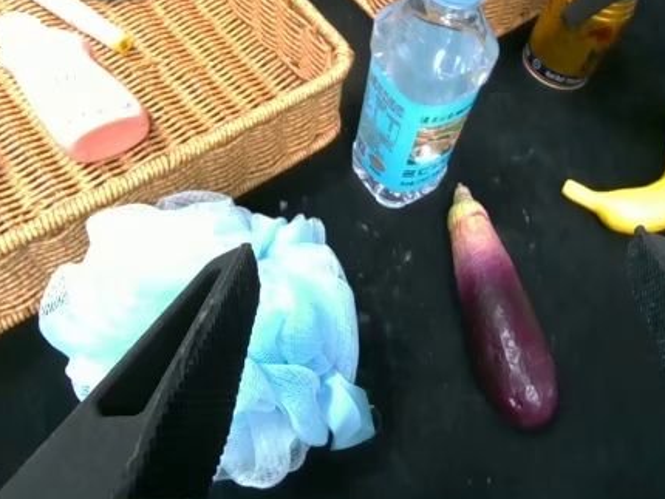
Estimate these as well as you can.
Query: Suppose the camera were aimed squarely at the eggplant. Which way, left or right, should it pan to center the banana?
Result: right
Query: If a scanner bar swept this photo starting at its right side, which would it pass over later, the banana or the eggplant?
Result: the eggplant
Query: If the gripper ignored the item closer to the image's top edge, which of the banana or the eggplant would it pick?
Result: the eggplant
